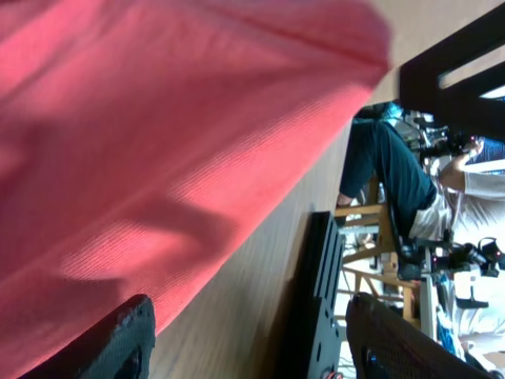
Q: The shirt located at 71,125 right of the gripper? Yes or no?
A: no
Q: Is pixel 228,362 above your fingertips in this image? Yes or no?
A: no
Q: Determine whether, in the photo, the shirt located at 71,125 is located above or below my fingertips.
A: above
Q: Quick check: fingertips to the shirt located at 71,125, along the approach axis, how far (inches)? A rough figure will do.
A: 2
